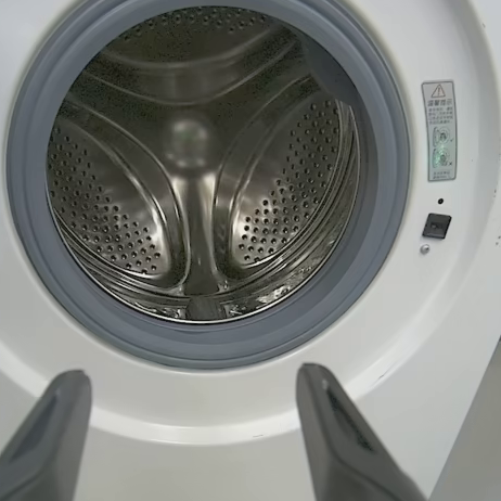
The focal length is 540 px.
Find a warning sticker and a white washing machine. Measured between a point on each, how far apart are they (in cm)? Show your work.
Warning sticker: pixel (438, 91), depth ≈ 41.0 cm
White washing machine: pixel (221, 172), depth ≈ 72.6 cm
Offset in the image plane ≈ 15.6 cm
Depth offset = 72.6 - 41.0 = 31.6 cm
Distance = sqrt(offset in the image plane^2 + depth offset^2) = sqrt(15.6^2 + 31.6^2) = 35.2 cm
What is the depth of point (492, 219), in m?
0.447
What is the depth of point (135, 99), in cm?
67.2
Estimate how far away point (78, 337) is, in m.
0.467
